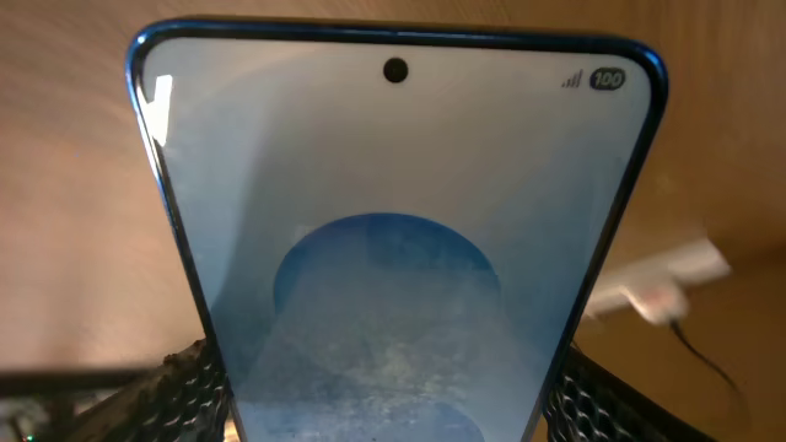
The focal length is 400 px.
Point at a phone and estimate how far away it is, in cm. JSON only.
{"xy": [397, 165], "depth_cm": 6.0}
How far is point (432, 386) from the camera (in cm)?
8.3
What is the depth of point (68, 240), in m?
0.167
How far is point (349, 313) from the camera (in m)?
0.074
